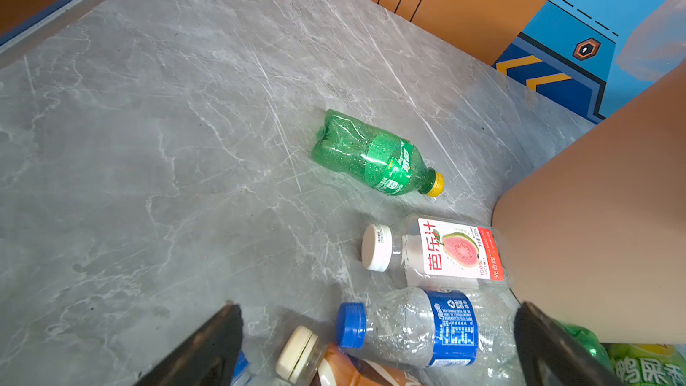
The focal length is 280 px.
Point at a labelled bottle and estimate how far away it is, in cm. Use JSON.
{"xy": [360, 149], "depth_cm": 28.7}
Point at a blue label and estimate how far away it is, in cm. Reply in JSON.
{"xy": [453, 309], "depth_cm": 24.2}
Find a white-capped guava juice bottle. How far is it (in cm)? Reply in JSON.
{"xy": [433, 252], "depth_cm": 27.1}
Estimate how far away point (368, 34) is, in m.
0.486
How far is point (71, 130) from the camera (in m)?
0.245
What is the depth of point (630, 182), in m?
0.234
